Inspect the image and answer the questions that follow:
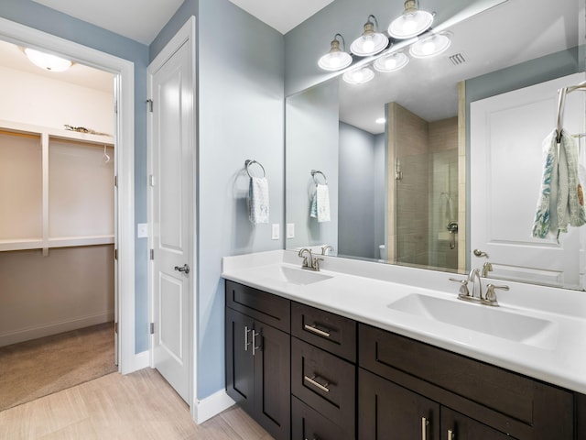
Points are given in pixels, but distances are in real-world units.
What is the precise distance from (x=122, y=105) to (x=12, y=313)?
2.23 m

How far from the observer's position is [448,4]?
53.6 inches

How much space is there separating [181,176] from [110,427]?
155 cm

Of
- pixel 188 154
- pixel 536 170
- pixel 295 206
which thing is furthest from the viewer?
pixel 295 206

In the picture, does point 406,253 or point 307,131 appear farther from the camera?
point 307,131

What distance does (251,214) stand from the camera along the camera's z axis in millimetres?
1852

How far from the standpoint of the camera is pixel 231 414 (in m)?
1.76

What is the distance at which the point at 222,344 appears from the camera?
5.98 ft

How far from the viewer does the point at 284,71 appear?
2182mm

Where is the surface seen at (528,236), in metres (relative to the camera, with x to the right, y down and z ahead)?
(0.97, 0.07, 1.16)

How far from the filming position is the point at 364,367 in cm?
106

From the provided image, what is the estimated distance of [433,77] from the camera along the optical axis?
1.43 m

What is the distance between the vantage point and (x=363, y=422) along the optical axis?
1.06m

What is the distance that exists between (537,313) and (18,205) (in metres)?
3.95

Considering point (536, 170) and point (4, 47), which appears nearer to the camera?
point (536, 170)

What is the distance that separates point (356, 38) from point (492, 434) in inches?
74.9

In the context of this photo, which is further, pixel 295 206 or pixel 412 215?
pixel 295 206

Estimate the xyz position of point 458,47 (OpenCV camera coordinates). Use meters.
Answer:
(0.78, -0.82, 1.34)

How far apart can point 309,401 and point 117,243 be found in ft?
5.97

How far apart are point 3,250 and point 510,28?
12.4ft

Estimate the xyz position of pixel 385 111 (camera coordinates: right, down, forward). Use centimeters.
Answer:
(53, -63, 164)

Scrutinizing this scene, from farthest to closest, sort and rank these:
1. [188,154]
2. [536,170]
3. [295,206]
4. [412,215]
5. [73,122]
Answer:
[73,122] → [295,206] → [188,154] → [412,215] → [536,170]

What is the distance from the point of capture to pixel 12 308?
263cm
